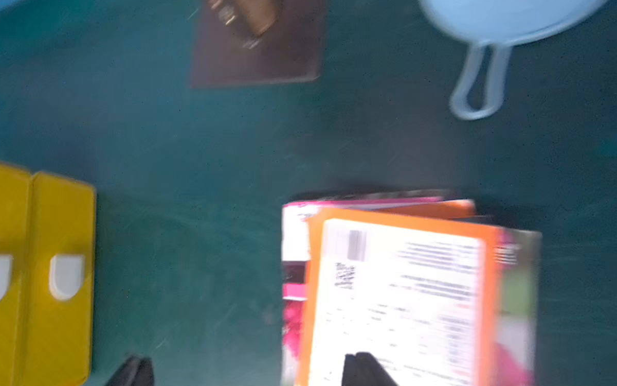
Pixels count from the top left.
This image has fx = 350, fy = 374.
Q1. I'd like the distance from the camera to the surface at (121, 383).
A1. approx. 75 millimetres

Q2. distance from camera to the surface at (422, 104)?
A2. approx. 288 millimetres

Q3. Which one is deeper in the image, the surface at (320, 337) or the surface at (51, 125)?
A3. the surface at (51, 125)

